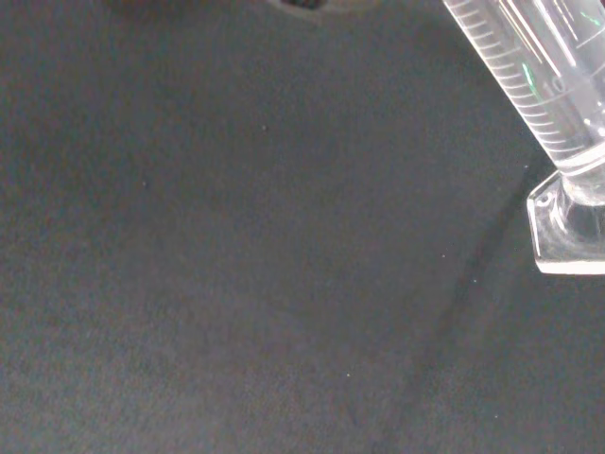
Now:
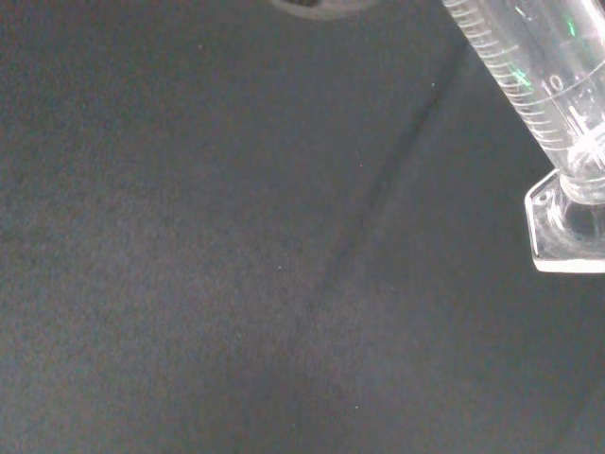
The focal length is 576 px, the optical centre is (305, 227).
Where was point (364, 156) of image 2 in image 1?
[447, 247]
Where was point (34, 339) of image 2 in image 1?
[68, 440]
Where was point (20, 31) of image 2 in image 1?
[93, 116]
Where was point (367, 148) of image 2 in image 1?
[450, 238]
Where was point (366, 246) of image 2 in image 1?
[456, 356]
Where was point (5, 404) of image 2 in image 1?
out of view
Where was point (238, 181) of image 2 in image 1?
[301, 269]
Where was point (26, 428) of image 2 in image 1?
out of view
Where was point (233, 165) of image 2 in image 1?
[295, 251]
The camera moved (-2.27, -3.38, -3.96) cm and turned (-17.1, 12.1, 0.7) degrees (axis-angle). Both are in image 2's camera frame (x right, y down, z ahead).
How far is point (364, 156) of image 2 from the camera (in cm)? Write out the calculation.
In image 1: (447, 247)
Lens distortion: small
With the camera's turn undone = (447, 247) rotated by (17.1, -12.1, -0.7) degrees = (324, 72)
Disparity in y = 72 - 156 = -84 px
Pixels from centre = 72 - 227 = -155 px
Depth = (focal length · move down - pixels from centre · move ahead) / disparity = (576 · (-3.38) - (-155) · (-3.96)) / (-84) = (-1946.88 - 613.8) / (-84) = -2560.68 / (-84) = 30.5 cm
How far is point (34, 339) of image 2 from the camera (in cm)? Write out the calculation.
In image 1: (68, 440)
Lens distortion: small
With the camera's turn undone = (68, 440) rotated by (17.1, -12.1, -0.7) degrees = (-66, 275)
Disparity in x = -66 - 34 = -100 px
Pixels from centre = -66 - 305 = -371 px
Depth = (focal length · move right - pixels from centre · move ahead) / disparity = (576 · (-2.27) - (-371) · (-3.96)) / (-100) = (-1307.52 - 1469.16) / (-100) = -2776.68 / (-100) = 27.8 cm
